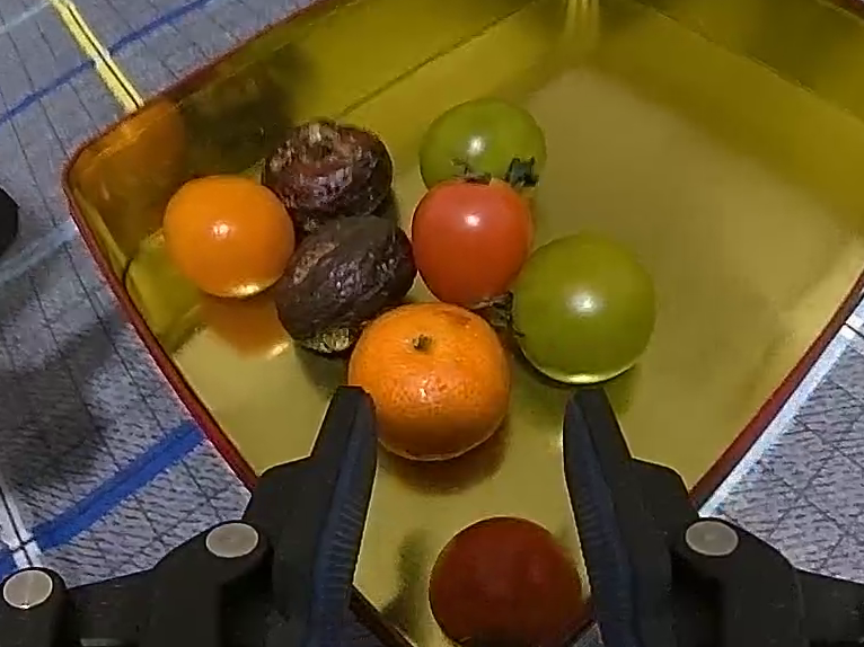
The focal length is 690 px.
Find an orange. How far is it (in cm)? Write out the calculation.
Location: (430, 368)
Opposite edges: (394, 309), (472, 447)
Span in pixels = √((472 - 394)² + (447 - 309)²) = 159 px
Actual span ≈ 3.7 cm
Depth = focal length · actual span / span in pixels = 690 · 3.7 / 159 = 16.1 cm
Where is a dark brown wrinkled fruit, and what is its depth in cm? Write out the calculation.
Location: (349, 271)
Opposite edges: (287, 330), (398, 228)
Span in pixels = √((398 - 287)² + (330 - 228)²) = 151 px
Actual span ≈ 3.9 cm
Depth = focal length · actual span / span in pixels = 690 · 3.9 / 151 = 17.8 cm
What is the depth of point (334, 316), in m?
0.167
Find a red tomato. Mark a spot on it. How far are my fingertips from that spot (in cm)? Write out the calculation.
Where the fingertips would meet: pixel (471, 420), depth ≈ 12.9 cm
Red tomato: pixel (474, 230), depth ≈ 16.6 cm
Ahead = object depth - fingertip depth = 16.6 - 12.9 = 3.7 cm
Right of the fingertips ≈ 0.1 cm
Down from the fingertips ≈ -3.6 cm
Distance = √(ahead² + right² + down²) = √(3.7² + 0.1² + (-3.6)²) = 5.2 cm
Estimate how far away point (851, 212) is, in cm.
20.8
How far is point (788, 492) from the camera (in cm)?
15.3
